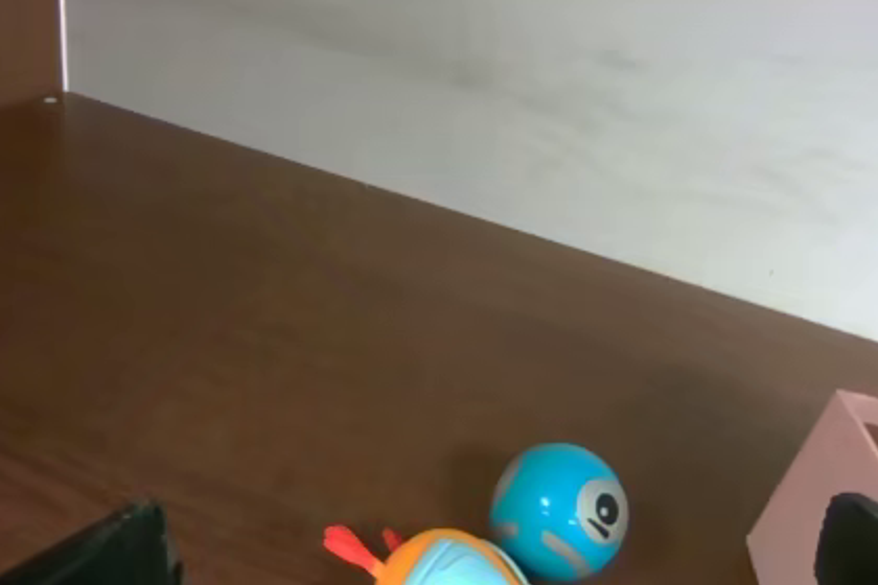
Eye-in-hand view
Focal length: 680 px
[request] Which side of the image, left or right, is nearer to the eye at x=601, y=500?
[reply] right
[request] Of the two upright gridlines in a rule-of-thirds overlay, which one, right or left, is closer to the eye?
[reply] right
